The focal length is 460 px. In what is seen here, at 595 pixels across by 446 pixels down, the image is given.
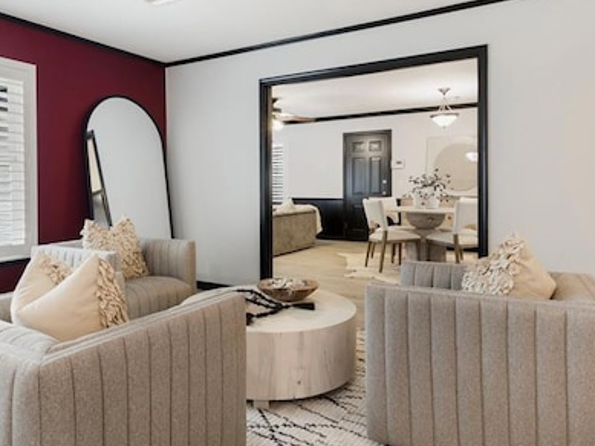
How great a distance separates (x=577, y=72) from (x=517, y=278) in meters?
2.08

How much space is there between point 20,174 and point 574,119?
4167mm

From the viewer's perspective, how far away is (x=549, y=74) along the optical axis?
11.0 ft

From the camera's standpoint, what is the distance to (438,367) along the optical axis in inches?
74.6

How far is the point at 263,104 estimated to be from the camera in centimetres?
451

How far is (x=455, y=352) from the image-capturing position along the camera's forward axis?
1.86 m

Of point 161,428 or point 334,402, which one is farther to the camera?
point 334,402

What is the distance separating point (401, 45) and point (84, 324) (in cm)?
336

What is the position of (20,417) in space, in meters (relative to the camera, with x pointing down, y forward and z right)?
(0.46, 1.09, -0.66)

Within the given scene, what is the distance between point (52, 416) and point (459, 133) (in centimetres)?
831

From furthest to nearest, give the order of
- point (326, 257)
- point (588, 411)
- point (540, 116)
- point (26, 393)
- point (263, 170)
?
point (326, 257) → point (263, 170) → point (540, 116) → point (588, 411) → point (26, 393)

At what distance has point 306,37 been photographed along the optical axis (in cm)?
419

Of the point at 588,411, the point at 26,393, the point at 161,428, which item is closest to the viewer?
the point at 26,393

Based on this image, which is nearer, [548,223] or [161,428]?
[161,428]

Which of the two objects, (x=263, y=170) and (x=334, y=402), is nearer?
(x=334, y=402)

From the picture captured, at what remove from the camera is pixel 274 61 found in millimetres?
4391

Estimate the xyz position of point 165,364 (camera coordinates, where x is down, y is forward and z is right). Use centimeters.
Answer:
(43, 145, -41)

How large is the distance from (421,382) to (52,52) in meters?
3.83

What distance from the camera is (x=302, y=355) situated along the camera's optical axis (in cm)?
239

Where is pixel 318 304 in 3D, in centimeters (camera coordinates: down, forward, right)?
(48, 286, 12)

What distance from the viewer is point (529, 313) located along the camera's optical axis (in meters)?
1.75

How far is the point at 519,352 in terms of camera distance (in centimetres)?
177

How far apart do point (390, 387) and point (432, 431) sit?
0.22 m
